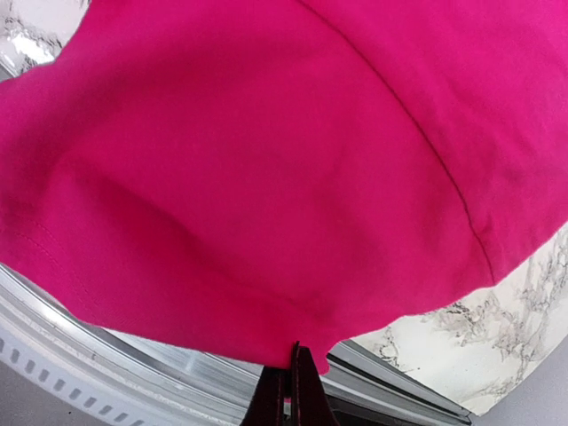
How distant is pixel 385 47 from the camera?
8.7 cm

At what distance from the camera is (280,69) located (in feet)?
0.28

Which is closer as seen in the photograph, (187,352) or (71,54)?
(71,54)

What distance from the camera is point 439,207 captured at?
0.11 meters

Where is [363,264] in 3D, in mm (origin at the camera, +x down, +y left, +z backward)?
(21, -35, -119)

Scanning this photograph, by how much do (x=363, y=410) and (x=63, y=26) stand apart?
253 mm

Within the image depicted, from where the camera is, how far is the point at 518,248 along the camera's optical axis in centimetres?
12.7

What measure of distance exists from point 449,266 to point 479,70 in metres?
0.09

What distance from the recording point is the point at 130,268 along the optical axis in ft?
0.31

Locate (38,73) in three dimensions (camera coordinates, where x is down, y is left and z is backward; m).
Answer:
(-0.044, 0.076, -0.070)

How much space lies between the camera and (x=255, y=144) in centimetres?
9.5

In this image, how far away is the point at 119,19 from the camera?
70mm

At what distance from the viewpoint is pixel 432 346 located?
0.515 ft

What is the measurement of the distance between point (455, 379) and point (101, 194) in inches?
10.04

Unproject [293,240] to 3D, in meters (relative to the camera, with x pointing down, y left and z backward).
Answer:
(0.010, -0.006, -0.111)

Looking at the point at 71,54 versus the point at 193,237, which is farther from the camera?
the point at 193,237

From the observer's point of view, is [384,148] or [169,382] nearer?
[384,148]

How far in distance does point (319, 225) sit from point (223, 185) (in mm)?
37

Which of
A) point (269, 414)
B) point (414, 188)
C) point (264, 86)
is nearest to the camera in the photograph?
point (269, 414)

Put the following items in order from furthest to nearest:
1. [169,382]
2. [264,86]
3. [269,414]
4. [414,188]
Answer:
[169,382], [414,188], [264,86], [269,414]

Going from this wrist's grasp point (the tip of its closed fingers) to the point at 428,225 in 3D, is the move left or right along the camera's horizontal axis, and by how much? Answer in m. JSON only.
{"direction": "right", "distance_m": 0.061}

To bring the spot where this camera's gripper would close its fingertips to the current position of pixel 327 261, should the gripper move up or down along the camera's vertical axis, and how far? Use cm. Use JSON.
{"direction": "up", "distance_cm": 3.2}

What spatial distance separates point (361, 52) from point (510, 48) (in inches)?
2.99

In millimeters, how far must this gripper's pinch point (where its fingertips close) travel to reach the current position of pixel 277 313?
25

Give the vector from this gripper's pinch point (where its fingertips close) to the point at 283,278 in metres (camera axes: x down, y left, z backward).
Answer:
(-0.026, -0.001, -0.022)

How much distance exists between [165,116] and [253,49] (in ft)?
0.11

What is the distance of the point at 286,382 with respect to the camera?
7.8cm
